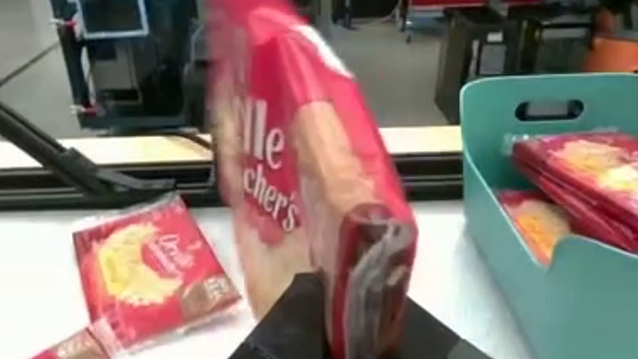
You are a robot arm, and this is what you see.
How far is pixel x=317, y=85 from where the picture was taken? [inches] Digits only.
4.0
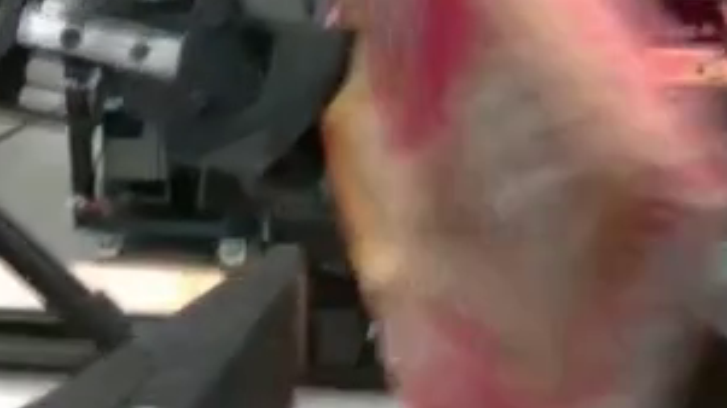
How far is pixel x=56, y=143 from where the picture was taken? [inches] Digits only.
142.6
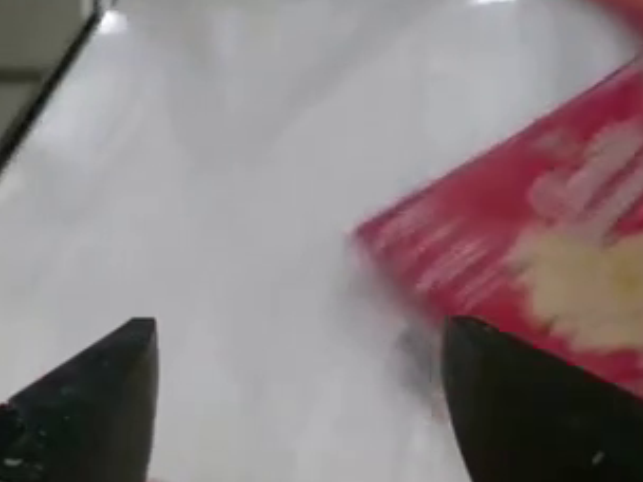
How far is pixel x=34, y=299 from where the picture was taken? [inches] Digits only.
8.8
